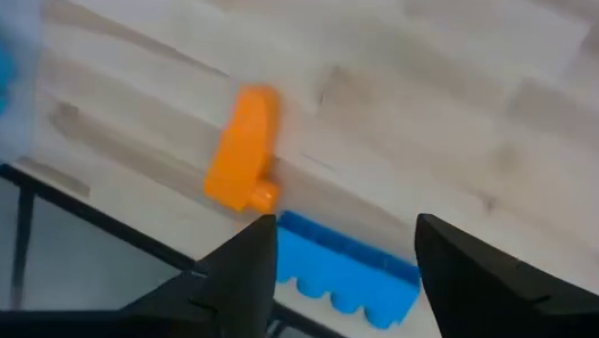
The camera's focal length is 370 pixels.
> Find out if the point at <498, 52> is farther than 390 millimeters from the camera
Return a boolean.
false
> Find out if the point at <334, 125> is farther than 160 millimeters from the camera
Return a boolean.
true
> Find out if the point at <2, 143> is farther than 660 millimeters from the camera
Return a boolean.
false
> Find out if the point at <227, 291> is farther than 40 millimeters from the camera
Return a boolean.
true
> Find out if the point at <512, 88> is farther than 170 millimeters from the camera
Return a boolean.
true
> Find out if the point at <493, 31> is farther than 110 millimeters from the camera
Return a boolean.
true
